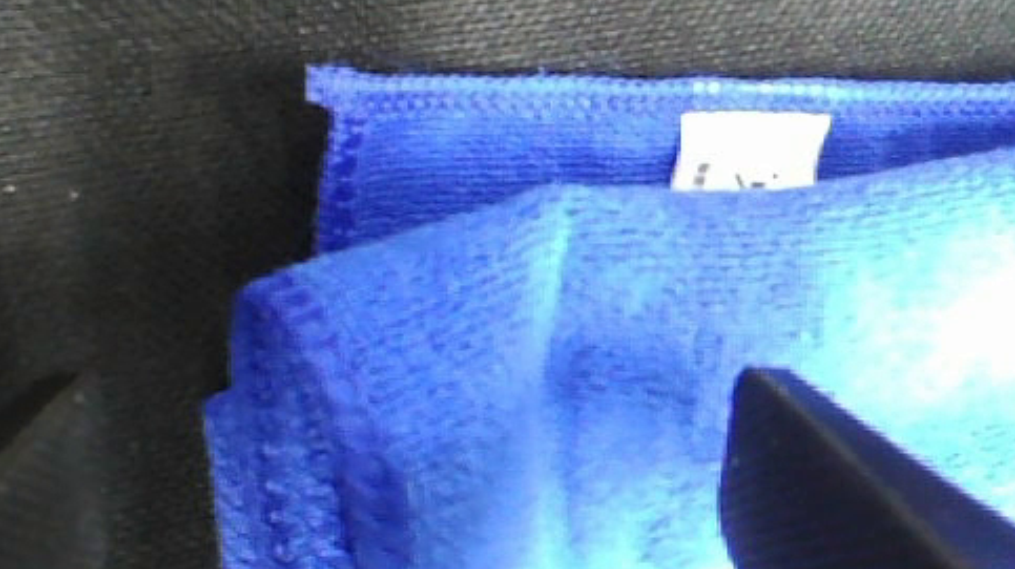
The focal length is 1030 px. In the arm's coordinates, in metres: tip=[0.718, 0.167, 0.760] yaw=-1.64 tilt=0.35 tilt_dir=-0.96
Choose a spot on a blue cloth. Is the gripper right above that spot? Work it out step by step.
Blue cloth: at (465, 433)
Spot straight below the gripper: (415, 444)
Offset right in the picture ≈ 0.006 m
Offset up in the picture ≈ 0.001 m
Picture right, in the arm's axes = (cos(yaw), sin(yaw)) = (cos(-1.64), sin(-1.64)) = (-0.069, -0.998)
Picture up, in the arm's axes = (-sin(yaw), cos(yaw)) = (0.998, -0.069)
Move = offset right × picture right + offset up × picture up = 0.006 × (-0.069, -0.998) + 0.001 × (0.998, -0.069) = (0.001, -0.006) m
Goal = tip + move = (0.718, 0.167) + (0.001, -0.006) = (0.719, 0.161) m
Distance to move = √(0.001² + (-0.006)²) = 0.006 m
Lined up (within 0.02 m)? 0.006 < 0.02, so yes
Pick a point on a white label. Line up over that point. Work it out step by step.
White label: at (736, 150)
Spot straight below the gripper: (415, 444)
Offset right in the picture ≈ 0.058 m
Offset up in the picture ≈ 0.030 m
Picture right, in the arm's axes = (cos(yaw), sin(yaw)) = (cos(-1.64), sin(-1.64)) = (-0.069, -0.998)
Picture up, in the arm's axes = (-sin(yaw), cos(yaw)) = (0.998, -0.069)
Move = offset right × picture right + offset up × picture up = 0.058 × (-0.069, -0.998) + 0.030 × (0.998, -0.069) = (0.026, -0.060) m
Goal = tip + move = (0.718, 0.167) + (0.026, -0.060) = (0.744, 0.107) m
Distance to move = √(0.026² + (-0.060)²) = 0.065 m
Lined up already (within 0.02 m)? 0.065 ≥ 0.02, so no
